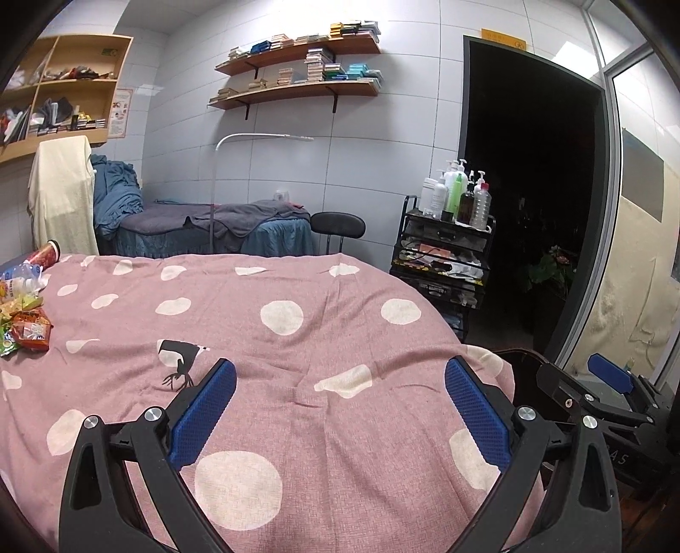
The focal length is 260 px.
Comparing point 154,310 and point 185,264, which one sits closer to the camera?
point 154,310

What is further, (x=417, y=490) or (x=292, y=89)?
(x=292, y=89)

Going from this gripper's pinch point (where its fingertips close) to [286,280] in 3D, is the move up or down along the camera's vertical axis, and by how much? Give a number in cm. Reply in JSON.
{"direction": "up", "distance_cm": 4.4}

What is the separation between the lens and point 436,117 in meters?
1.139

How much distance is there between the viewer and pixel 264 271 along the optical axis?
531mm

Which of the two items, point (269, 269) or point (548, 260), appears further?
point (548, 260)

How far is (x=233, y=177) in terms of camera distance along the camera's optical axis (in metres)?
1.706

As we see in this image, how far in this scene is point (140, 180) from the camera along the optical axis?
2115 millimetres

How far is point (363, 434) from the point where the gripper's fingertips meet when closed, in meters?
0.102

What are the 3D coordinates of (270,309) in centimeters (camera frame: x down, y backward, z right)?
(3.8, -41.0, -11.4)

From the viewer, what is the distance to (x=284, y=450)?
17.1 cm

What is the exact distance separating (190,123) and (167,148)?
0.426 m

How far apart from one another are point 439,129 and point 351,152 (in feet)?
1.719

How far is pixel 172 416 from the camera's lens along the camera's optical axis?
6.5 cm

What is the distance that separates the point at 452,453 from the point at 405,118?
150.8cm

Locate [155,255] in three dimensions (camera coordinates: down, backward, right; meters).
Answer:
(-0.166, -1.154, -1.007)

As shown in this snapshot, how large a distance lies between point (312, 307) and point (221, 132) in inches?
75.76

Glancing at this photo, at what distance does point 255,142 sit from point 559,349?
98.66 inches

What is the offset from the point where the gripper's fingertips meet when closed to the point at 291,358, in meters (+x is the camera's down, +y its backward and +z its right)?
(0.067, -0.221, -0.069)

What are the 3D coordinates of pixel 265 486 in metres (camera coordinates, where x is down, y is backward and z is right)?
(0.140, -0.137, -0.053)

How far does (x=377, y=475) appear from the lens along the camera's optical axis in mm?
144

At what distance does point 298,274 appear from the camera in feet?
1.715

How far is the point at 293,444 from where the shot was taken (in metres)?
0.178

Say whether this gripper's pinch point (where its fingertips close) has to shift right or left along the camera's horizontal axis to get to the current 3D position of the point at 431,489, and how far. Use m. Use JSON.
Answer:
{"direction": "right", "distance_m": 0.062}

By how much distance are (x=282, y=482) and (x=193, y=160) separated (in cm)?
239.2

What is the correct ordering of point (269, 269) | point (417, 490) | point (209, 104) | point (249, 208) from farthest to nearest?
point (209, 104), point (249, 208), point (269, 269), point (417, 490)

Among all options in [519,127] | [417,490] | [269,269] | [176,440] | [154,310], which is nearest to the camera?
[176,440]
